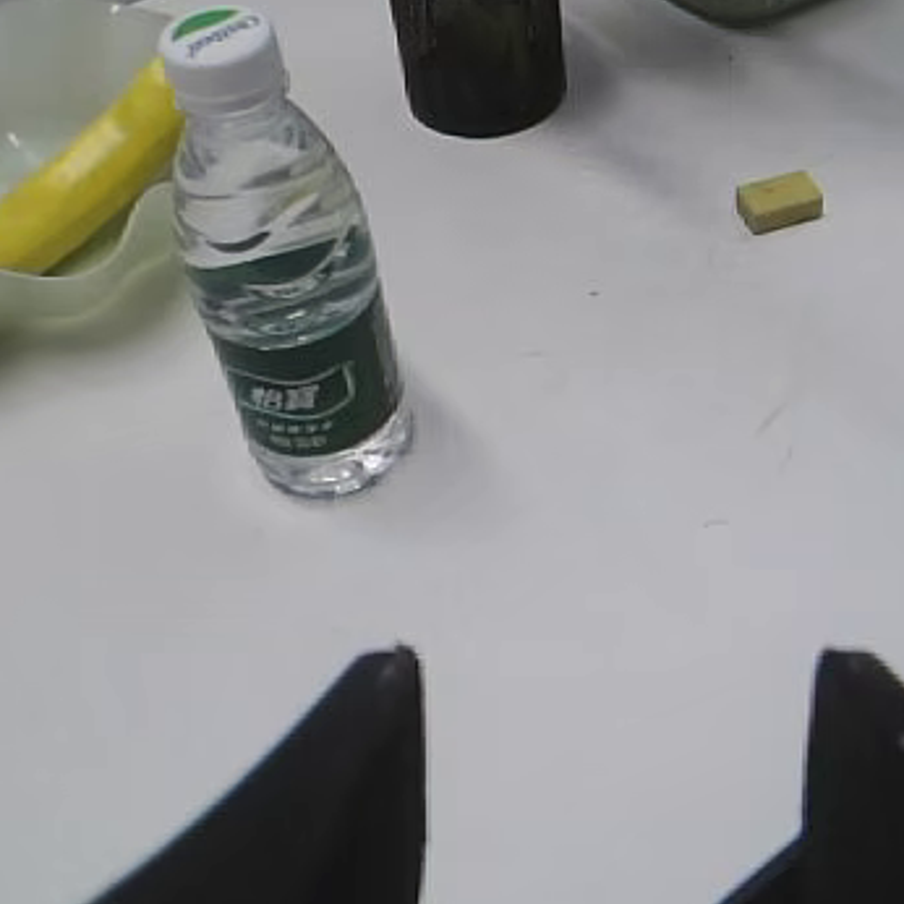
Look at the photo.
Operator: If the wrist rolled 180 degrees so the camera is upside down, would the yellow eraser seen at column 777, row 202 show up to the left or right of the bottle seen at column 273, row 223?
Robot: Left
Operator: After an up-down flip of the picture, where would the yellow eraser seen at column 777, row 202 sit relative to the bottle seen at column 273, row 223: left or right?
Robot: Right
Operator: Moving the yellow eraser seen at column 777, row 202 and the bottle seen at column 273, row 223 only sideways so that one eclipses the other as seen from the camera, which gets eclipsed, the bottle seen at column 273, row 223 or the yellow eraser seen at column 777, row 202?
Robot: The yellow eraser
